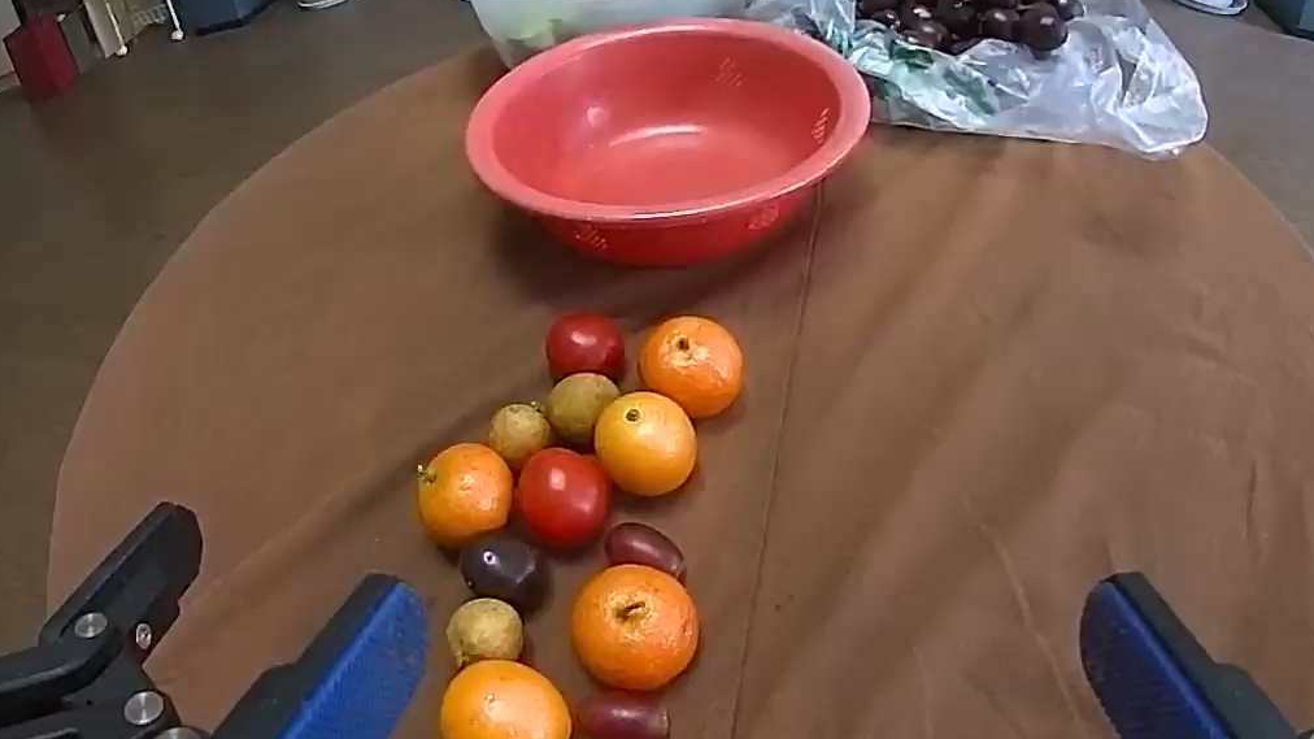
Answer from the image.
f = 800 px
Question: I'm about to grab the big orange located at (630,621). How wide is it? Give it in millimetres. Answer in a sentence.
Answer: From the image, the width of the big orange located at (630,621) is estimated at 39 millimeters.

Question: how far apart the red bowl located at (681,140) and the big orange located at (630,621)
Give it in millimetres. Answer in a sentence.
Answer: Going straight from the red bowl located at (681,140) to the big orange located at (630,621) covers 297 millimeters.

Question: Would you say the red bowl or the big orange located at (630,621) is farther from the camera? Answer in a sentence.
Answer: When the red bowl and the big orange located at (630,621) are compared by camera distance, the farther is the red bowl.

